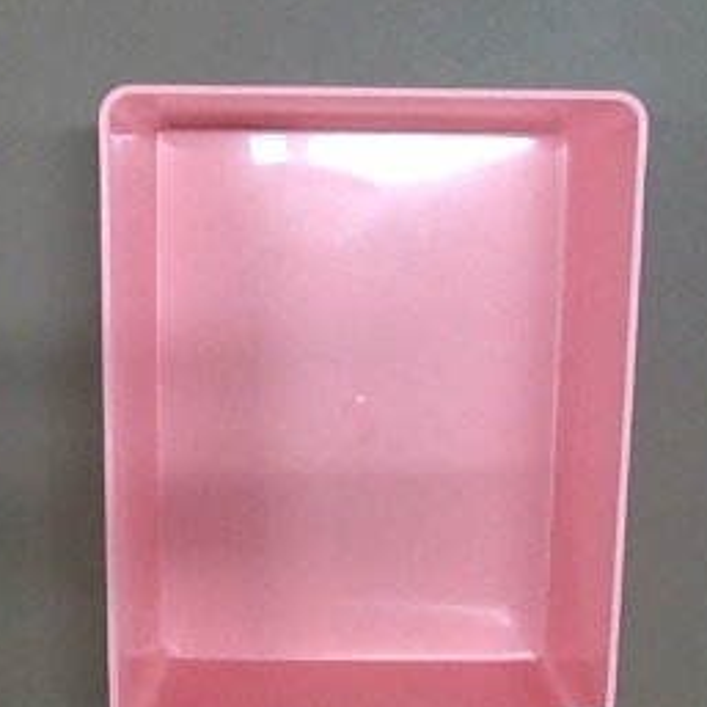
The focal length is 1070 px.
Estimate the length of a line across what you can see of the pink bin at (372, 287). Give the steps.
Actual span ≈ 24.3 cm
Opposite edges: (108, 426), (628, 430)
Span in pixels = sqrt((628 - 108)^2 + (430 - 426)^2) = 520 px
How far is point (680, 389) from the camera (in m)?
0.579
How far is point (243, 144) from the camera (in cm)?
55.8
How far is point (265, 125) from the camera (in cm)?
55.2
